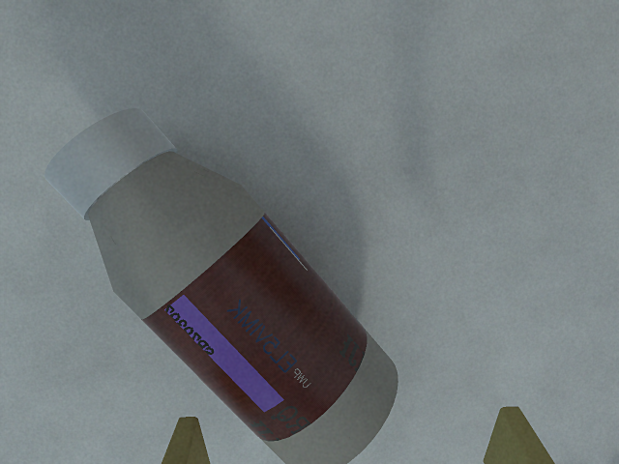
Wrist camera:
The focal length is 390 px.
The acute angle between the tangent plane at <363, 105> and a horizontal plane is 0 deg.
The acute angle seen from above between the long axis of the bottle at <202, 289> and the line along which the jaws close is 52 deg.
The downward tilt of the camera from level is 80 deg.
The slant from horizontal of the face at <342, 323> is 64 deg.
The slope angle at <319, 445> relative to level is 9 deg.
